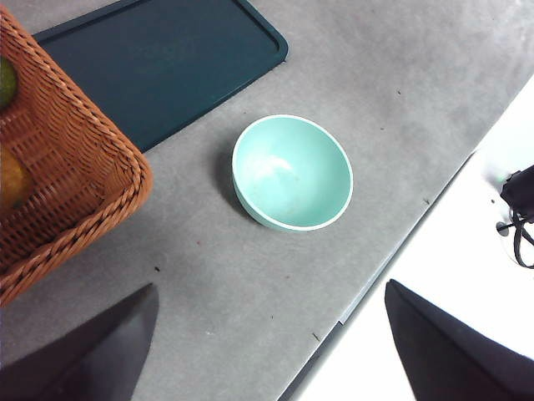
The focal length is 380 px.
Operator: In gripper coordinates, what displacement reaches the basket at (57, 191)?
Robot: 18.7 cm left; 3.7 cm down; 20.6 cm forward
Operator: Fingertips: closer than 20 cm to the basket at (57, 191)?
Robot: No
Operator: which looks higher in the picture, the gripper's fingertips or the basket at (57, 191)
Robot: The basket at (57, 191)
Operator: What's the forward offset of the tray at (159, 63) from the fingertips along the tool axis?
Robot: 33.9 cm
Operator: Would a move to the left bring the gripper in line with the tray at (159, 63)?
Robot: Yes
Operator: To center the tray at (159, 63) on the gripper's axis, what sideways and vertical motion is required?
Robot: 12.6 cm left; 6.7 cm up
